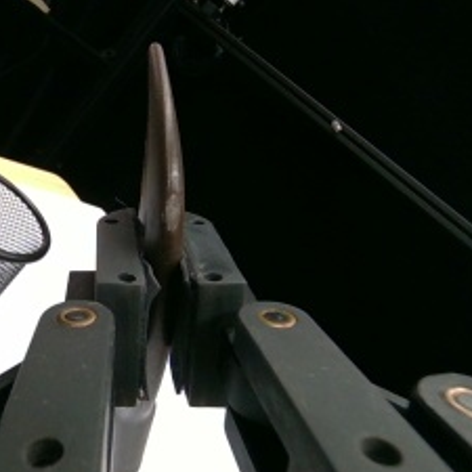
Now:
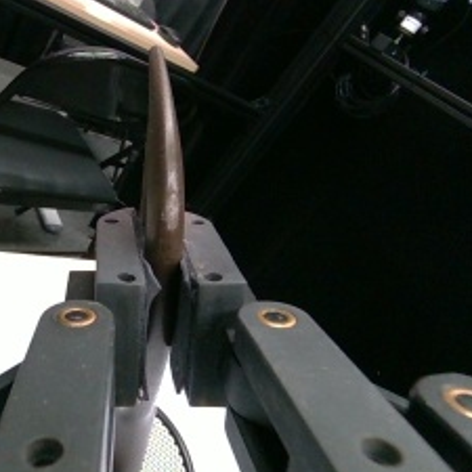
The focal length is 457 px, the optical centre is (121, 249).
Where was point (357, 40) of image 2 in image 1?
[189, 4]
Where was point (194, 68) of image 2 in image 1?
[46, 9]
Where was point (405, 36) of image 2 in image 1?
[227, 6]
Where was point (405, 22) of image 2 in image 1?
out of view
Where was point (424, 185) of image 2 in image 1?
[239, 134]
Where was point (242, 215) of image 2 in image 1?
[89, 161]
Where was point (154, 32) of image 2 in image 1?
out of view
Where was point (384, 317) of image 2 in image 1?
hidden
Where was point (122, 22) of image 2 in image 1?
out of view
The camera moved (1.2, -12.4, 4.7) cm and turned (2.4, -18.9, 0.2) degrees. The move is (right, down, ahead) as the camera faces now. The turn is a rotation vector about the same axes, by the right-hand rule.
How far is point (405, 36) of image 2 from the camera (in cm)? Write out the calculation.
Match in image 1: (227, 6)
Lens distortion: small
With the camera's turn undone = (227, 6) rotated by (-2.4, 18.9, -0.2) degrees = (400, -4)
Parallax in y = -4 - 36 = -40 px
Pixels from centre = -4 - 249 = -253 px
Depth = (focal length * move down - pixels from centre * move ahead) / parallax = (457 * (-12.4) - (-253) * 4.7) / (-40) = (-5666.8 - (-1189.1)) / (-40) = -4477.7 / (-40) = 111.9 cm
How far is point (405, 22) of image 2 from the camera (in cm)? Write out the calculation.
Match in image 1: out of view, so can't triangulate
Estimated depth: about 111.2 cm
